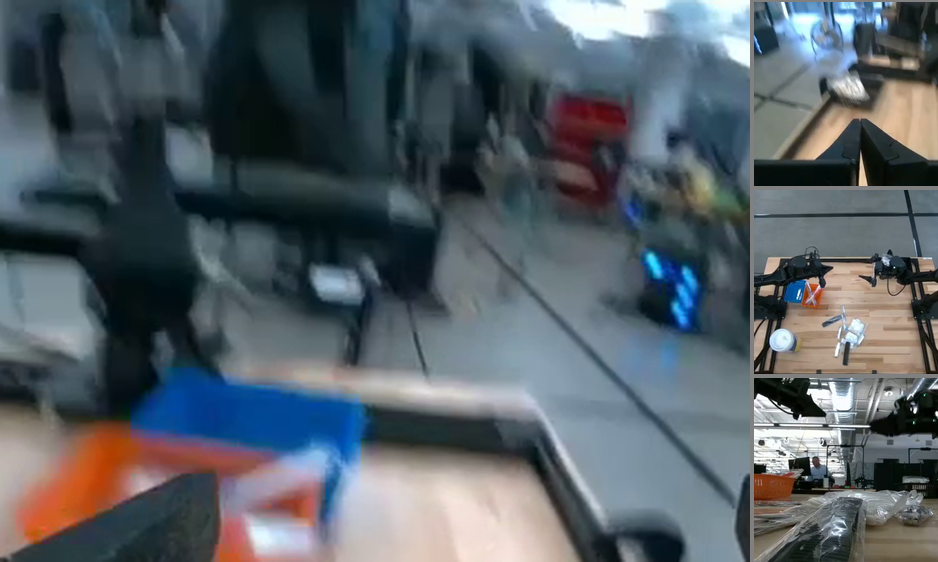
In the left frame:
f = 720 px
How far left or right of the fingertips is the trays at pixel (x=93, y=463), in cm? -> left 21.3
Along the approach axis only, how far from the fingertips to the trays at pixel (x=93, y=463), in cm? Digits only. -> 31.0
